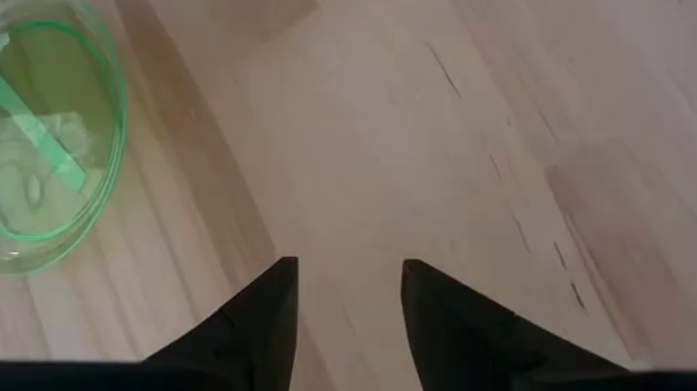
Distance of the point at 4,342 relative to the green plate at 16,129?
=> approx 12.0 centimeters
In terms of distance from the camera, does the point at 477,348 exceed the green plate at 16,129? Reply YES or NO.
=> NO
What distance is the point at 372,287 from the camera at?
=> The point at 372,287 sits about 17.9 centimeters away.
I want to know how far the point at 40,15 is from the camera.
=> Somewhere near 23.2 centimeters.
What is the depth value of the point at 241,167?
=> Its depth is about 19.7 centimeters.
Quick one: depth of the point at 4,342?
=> That's 22.9 centimeters.
